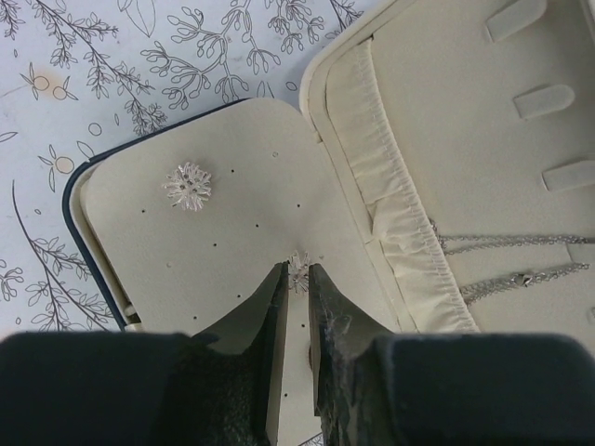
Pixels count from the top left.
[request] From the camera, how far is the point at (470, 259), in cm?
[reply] ~15.2 cm.
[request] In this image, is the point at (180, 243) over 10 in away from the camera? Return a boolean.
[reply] False
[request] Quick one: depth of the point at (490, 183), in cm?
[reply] ~13.4 cm.
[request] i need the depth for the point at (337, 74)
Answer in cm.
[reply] ~16.0 cm.
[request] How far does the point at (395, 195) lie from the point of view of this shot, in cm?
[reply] ~16.0 cm.
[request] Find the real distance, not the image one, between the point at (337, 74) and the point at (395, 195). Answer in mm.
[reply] ~59 mm.
